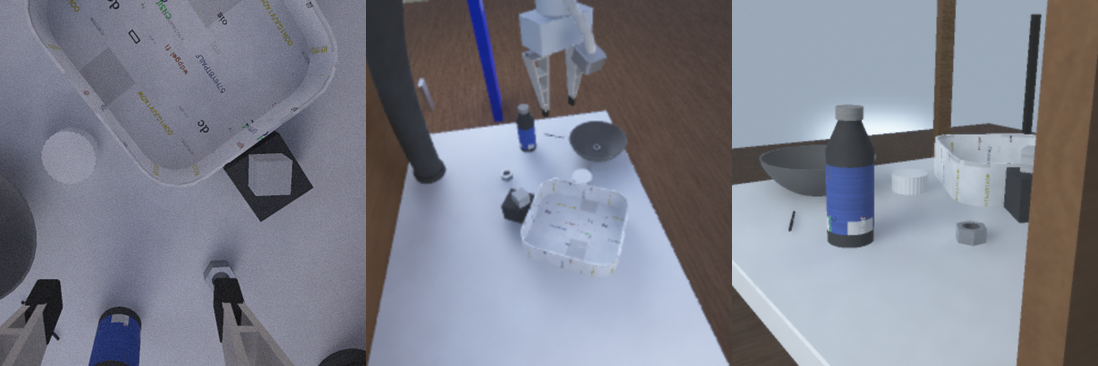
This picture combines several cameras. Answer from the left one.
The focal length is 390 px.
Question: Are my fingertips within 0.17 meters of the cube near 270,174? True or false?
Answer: False.

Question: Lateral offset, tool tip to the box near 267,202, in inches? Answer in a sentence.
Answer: The TCP must translate sideways to align with the box near 267,202, by 4 inches to the right.

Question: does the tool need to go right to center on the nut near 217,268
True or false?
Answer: True.

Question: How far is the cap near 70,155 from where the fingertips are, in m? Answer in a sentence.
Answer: The straight-line distance between the gripper tips and the cap near 70,155 is 0.27 meters.

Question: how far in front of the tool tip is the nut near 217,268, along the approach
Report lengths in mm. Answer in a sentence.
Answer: Looking down the gripper's axis, the fingertips are behind the nut near 217,268 by 262 millimeters.

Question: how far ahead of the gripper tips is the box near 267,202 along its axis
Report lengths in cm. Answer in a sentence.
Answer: Measured along the approach axis, the fingertips are short of the box near 267,202 by 23 centimeters.

